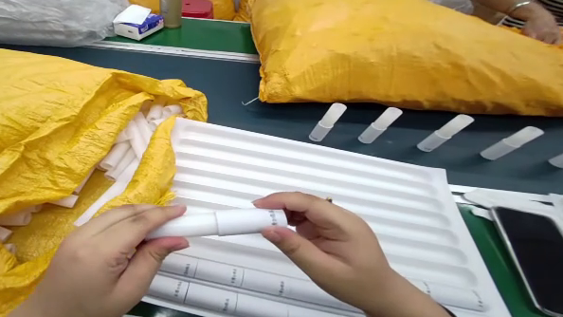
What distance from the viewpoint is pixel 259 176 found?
0.47 meters

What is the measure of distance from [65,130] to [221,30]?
2.429 feet

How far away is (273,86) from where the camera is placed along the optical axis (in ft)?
1.84

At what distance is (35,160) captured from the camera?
31.4 centimetres

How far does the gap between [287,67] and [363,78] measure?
14.1 cm

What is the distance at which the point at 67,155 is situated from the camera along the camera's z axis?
335 mm

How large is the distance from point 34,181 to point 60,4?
511 mm

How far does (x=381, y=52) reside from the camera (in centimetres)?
56.5

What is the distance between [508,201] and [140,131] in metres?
0.57

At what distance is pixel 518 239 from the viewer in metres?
0.53

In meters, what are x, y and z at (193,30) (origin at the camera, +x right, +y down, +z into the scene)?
(-0.261, -0.530, 0.834)

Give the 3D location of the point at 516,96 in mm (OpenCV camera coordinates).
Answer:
(419, -162, 688)

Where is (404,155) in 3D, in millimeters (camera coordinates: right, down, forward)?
(211, -14, 638)

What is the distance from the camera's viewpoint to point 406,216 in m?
0.51

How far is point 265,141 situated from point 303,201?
0.27 meters

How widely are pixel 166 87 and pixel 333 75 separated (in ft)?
1.02

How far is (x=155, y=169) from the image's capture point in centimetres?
34.6

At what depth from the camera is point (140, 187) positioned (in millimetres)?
320
